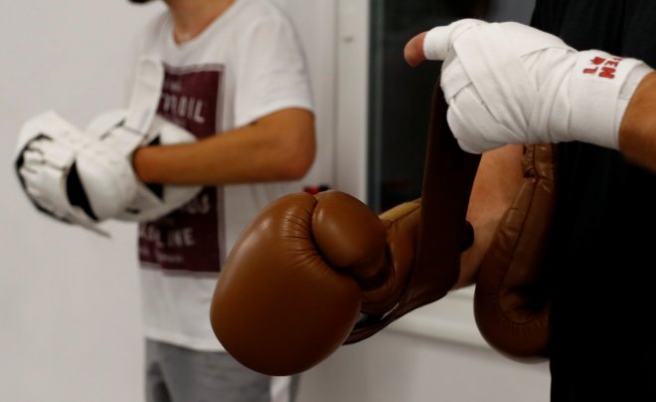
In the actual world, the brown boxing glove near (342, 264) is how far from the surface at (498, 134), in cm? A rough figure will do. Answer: Around 18 centimeters, point to point.
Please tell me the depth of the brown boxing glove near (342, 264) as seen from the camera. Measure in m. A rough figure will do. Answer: The brown boxing glove near (342, 264) sits about 1.01 meters away.
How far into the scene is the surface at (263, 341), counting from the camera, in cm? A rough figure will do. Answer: It's 100 centimeters away.
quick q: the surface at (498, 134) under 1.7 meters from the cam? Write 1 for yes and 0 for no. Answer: 1
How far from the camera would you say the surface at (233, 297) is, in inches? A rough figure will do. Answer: Looks like 40 inches.
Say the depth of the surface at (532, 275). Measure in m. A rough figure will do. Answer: Somewhere near 1.19 meters.
